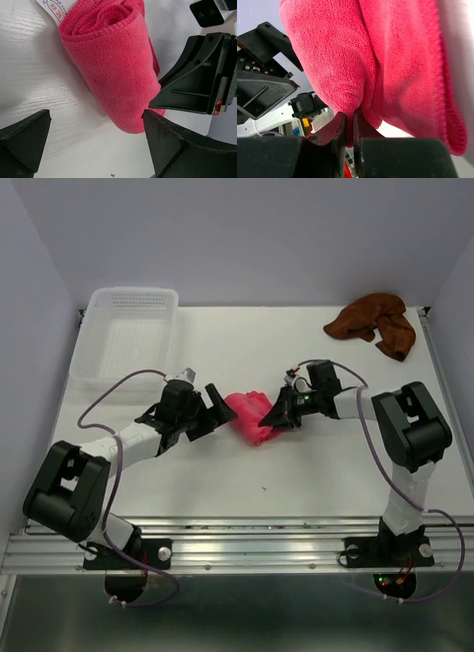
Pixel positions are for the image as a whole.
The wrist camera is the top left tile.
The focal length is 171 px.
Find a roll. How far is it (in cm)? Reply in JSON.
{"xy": [112, 60], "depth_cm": 14.8}
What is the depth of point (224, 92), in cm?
21.0
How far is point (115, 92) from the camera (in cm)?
17.3
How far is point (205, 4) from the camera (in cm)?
22.5
